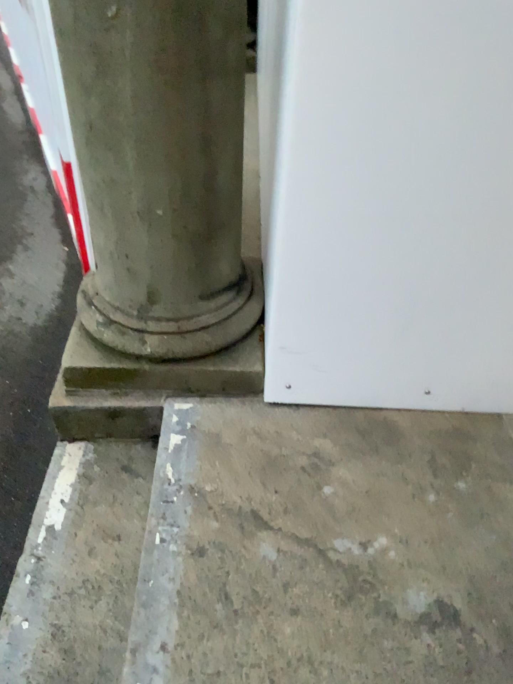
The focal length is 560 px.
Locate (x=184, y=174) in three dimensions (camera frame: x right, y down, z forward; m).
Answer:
(-0.16, -0.37, 1.30)

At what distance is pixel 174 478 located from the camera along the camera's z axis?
1.43m

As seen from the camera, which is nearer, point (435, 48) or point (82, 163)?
point (435, 48)

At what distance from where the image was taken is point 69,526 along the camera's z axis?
1.48m

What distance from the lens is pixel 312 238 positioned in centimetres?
126

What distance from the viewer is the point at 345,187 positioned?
117 centimetres

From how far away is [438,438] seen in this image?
154 cm

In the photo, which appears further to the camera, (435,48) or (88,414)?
(88,414)

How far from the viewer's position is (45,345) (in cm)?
208

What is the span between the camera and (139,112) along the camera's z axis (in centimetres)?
118

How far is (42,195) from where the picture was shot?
9.86 ft

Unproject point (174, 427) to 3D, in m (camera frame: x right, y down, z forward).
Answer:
(-0.22, 0.25, 1.53)

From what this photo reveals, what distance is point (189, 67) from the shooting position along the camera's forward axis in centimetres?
115

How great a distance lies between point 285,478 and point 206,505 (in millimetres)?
213

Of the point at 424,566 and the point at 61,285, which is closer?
the point at 424,566

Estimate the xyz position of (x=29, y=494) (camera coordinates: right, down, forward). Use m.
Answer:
(-0.64, 0.45, 1.60)

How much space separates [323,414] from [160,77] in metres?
0.95

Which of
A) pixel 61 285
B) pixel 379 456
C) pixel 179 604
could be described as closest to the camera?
pixel 179 604

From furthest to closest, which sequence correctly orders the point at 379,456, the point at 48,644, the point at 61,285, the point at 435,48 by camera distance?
the point at 61,285 > the point at 379,456 > the point at 48,644 > the point at 435,48

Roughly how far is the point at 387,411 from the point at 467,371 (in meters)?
0.24

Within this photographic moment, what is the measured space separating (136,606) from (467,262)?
1111 millimetres

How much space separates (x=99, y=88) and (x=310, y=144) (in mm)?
454

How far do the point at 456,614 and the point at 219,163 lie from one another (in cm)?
114
